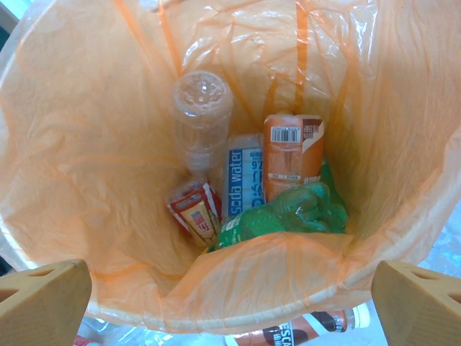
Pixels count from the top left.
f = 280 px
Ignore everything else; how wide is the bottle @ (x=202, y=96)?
5.4 cm
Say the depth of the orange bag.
23.7 cm
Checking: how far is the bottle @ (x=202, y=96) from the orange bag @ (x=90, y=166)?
11.8 cm
